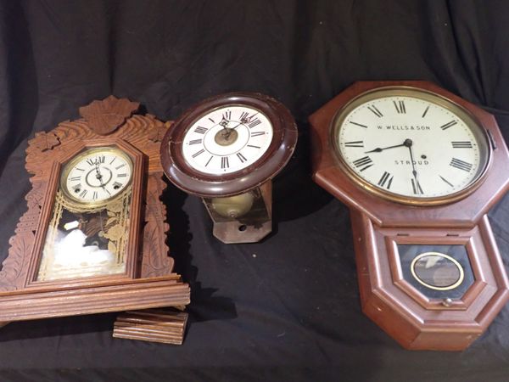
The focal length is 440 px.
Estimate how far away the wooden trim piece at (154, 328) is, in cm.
96.7
